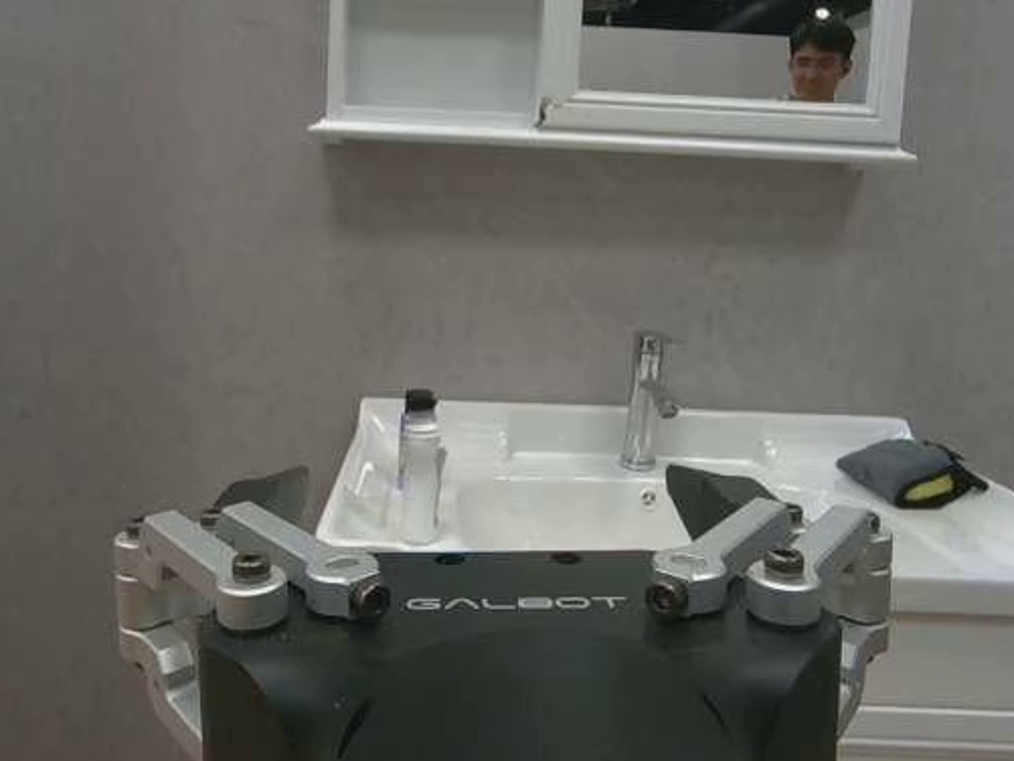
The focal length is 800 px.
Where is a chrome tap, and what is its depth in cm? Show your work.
Position in the image: (650, 409)
Edges: (646, 467), (660, 334)
Apparent size = sqrt((660 - 646)^2 + (467 - 334)^2) = 134 px
Real size ≈ 18.7 cm
Distance = focal length * real size / apparent size = 800 * 18.7 / 134 = 111.6 cm
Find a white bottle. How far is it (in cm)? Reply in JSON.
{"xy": [419, 430], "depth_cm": 79.7}
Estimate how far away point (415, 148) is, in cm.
112.7
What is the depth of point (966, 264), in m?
1.16
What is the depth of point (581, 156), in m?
1.14
